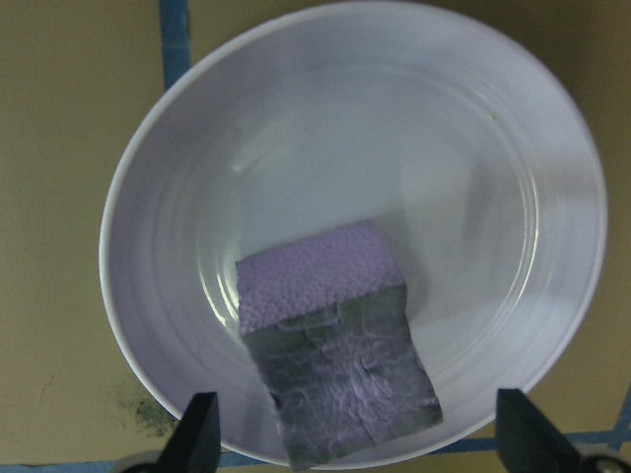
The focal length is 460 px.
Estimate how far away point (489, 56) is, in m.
0.16
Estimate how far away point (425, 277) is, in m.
0.21
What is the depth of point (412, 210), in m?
0.20
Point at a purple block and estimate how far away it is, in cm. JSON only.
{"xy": [336, 340], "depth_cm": 14.7}
